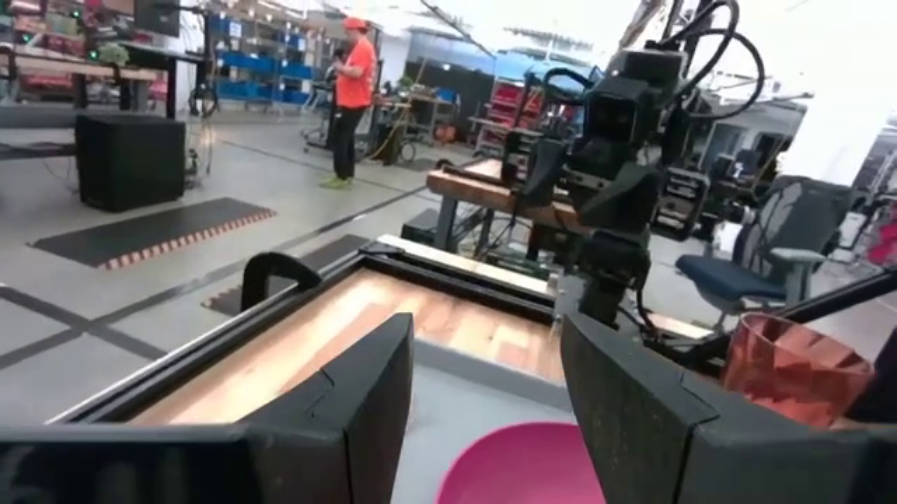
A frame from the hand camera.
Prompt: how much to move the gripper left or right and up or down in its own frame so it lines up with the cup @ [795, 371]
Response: Go 24.5 centimetres right and 14.0 centimetres down.

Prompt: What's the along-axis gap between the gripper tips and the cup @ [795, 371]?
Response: 18.9 centimetres.

